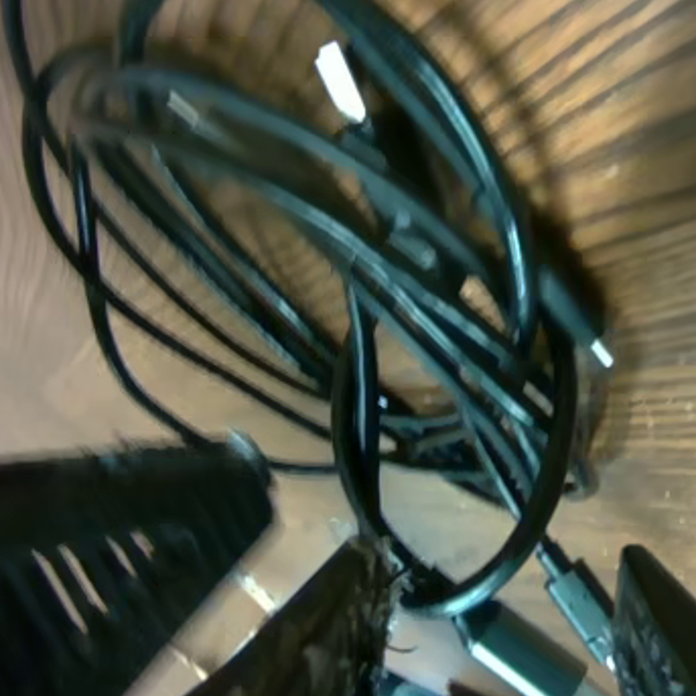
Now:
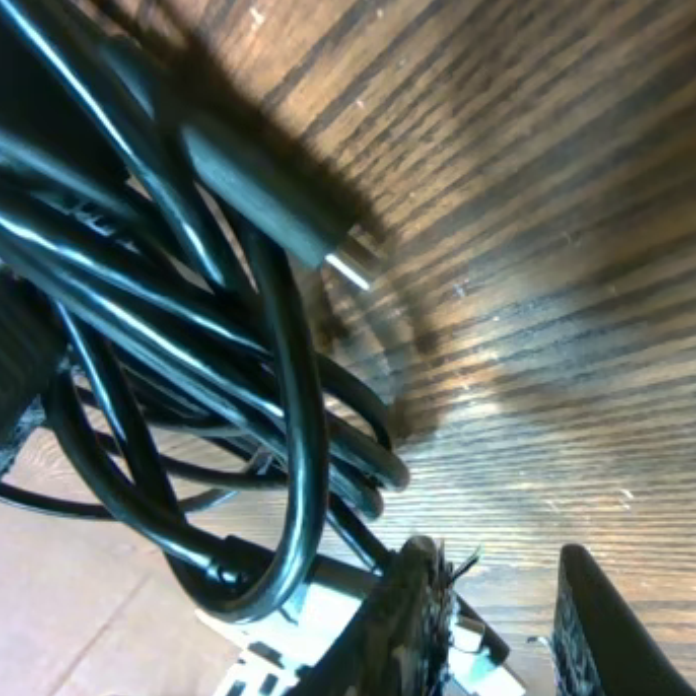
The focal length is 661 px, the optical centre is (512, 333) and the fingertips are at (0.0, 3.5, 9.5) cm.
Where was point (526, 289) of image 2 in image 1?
out of view
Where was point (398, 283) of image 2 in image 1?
[628, 346]
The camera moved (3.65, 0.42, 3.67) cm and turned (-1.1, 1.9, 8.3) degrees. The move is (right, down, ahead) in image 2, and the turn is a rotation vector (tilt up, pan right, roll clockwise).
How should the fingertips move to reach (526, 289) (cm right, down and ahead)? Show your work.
Same point in image 1: out of view, so can't triangulate
Depth ~ 8.8 cm
Right of the camera = (x - centre x) * depth / focal length = (526 - 512) * 8.8 / 661 = 0.2 cm
Down from the camera = (y - centre y) * depth / focal length = (289 - 333) * 8.8 / 661 = -0.6 cm
Offset = (right, down, depth) - fingertips = (0.2, -0.6, 8.8) - (0.0, 3.5, 9.5) = (0.2, -4.1, -0.7) cm
Would closing now pinch that exact spot? no
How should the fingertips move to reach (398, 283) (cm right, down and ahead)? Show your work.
Same point in image 1: (628, 346)
Lens distortion: small
Corrected for the turn = (628, 346) rotated by (1.1, -1.9, -8.3) degrees = (605, 318)
Shift in x = 605 - 398 = 207 px
Pixels from centre = 605 - 512 = 93 px
Depth = (focal length * move right - pixels from centre * move ahead) / shift = (661 * 3.65 - 93 * 3.67) / 207 = (2412.65 - 341.31) / 207 = 2071.34 / 207 = 10.0 cm
Right of the camera = (x - centre x) * depth / focal length = (398 - 512) * 10.0 / 661 = -1.7 cm
Down from the camera = (y - centre y) * depth / focal length = (283 - 333) * 10.0 / 661 = -0.8 cm
Offset = (right, down, depth) - fingertips = (-1.7, -0.8, 10.0) - (0.0, 3.5, 9.5) = (-1.7, -4.3, 0.5) cm
Would closing now pinch that exact spot? no
